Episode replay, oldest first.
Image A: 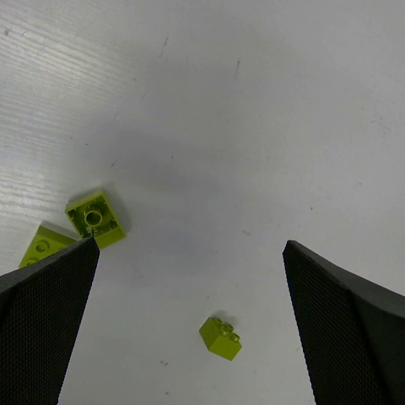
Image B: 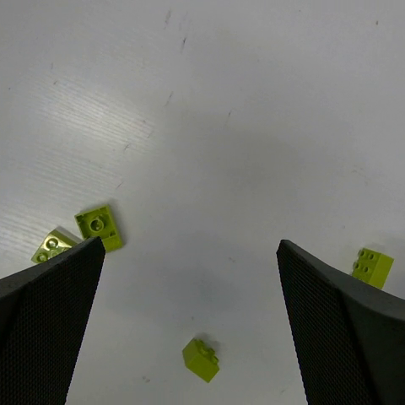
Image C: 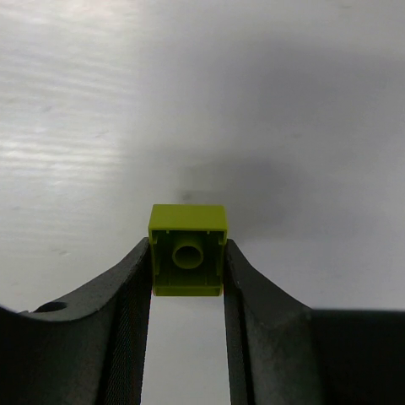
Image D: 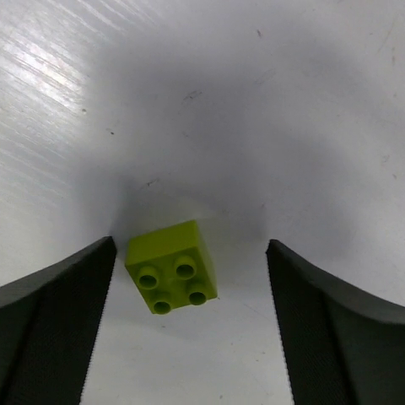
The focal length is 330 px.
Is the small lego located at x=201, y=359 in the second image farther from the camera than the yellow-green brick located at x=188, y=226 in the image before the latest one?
Yes
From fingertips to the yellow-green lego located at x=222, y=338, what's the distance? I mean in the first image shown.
8.0 inches
